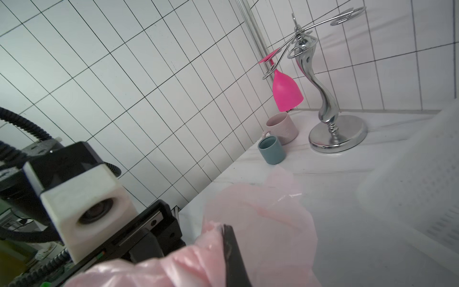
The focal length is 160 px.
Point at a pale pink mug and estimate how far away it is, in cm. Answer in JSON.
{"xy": [281, 128], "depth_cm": 58.9}
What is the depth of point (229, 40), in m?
0.693
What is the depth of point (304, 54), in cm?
40.2
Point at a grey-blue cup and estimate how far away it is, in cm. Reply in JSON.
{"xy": [270, 147], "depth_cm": 53.3}
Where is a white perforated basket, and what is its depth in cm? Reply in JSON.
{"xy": [408, 192], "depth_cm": 29.3}
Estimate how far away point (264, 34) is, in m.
0.706
